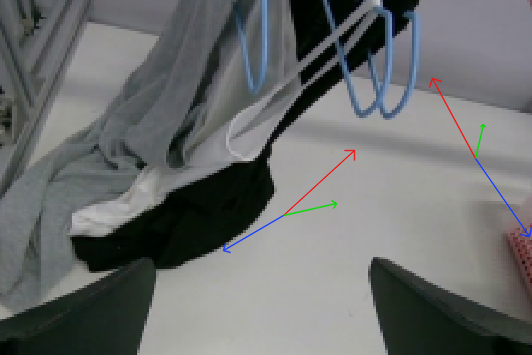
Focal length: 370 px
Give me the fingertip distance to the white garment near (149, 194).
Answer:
I estimate 32.4 cm.
